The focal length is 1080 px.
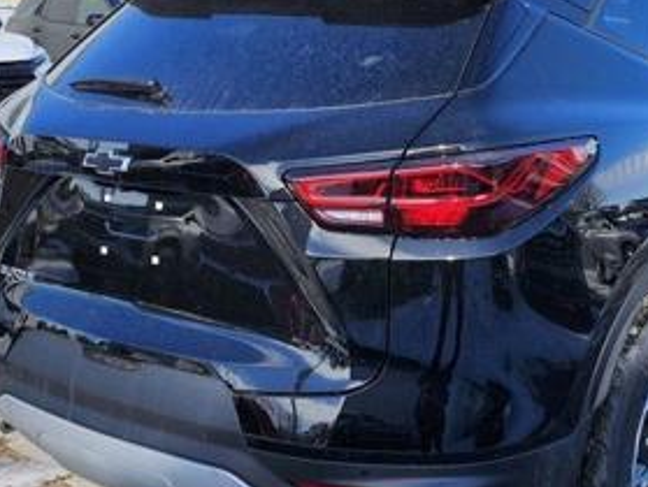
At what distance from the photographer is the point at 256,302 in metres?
2.41

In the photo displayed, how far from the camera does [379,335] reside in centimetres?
228

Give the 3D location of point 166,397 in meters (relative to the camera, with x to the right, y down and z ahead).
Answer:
(-0.35, 0.35, 2.54)

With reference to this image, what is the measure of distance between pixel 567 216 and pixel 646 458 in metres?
0.79

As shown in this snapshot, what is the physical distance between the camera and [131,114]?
2670mm

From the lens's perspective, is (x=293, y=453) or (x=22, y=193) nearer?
(x=293, y=453)

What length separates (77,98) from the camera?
2.90 m

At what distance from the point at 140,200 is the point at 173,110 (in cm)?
23

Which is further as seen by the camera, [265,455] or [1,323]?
[1,323]

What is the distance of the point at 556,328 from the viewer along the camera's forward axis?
2.36 m

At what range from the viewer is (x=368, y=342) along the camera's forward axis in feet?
7.51

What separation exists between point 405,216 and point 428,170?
0.11m

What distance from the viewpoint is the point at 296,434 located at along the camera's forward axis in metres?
2.36

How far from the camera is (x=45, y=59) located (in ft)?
39.2

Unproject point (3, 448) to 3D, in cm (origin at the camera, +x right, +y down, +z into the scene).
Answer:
(-111, 71, 403)

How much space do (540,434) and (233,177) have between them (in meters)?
0.87

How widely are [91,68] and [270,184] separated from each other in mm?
927

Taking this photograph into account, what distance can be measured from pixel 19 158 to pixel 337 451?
3.97 ft

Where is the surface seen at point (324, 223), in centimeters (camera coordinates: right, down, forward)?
(0, -4, 229)

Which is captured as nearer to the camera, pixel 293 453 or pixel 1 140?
pixel 293 453

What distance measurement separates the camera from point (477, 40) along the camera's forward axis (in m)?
2.46
